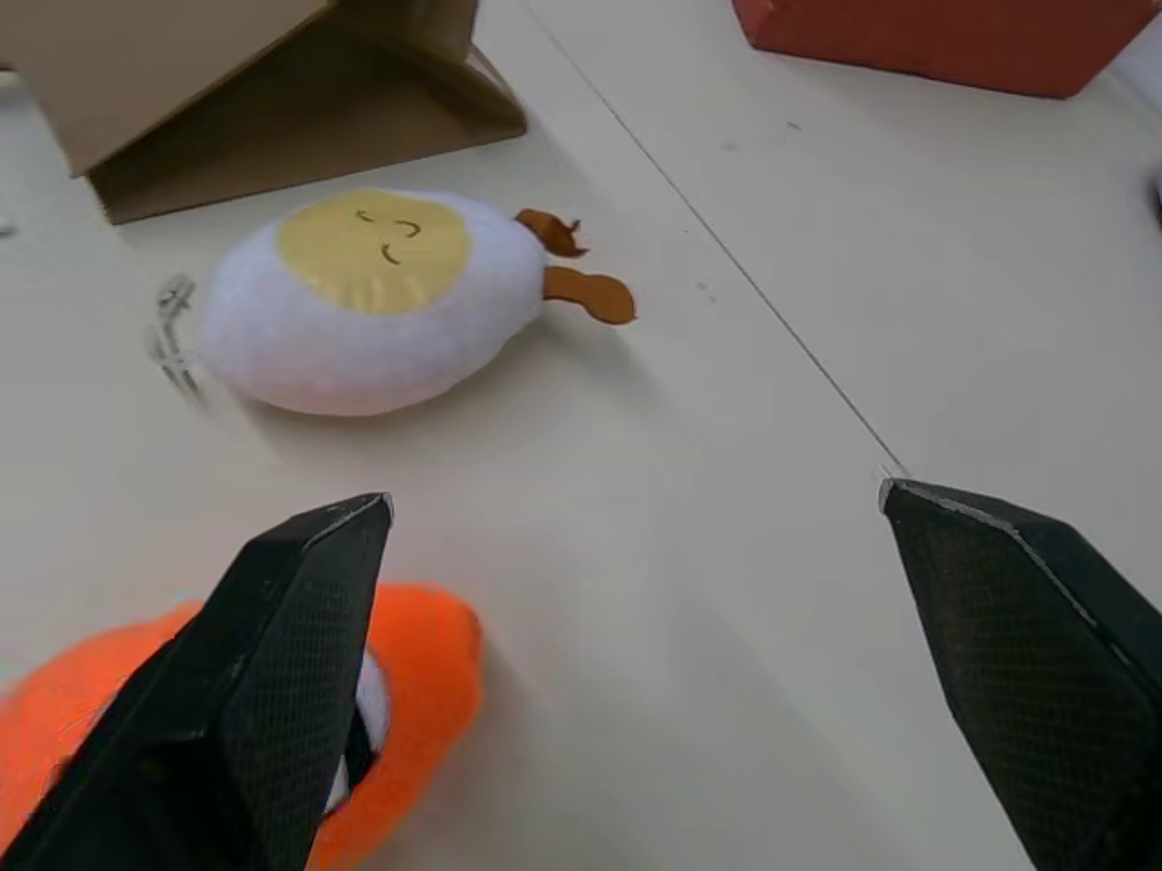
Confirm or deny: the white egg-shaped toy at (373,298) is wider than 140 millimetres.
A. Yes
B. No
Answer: B.
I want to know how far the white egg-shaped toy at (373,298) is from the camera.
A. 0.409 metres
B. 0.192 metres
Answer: B.
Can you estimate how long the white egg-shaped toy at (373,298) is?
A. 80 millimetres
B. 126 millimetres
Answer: B.
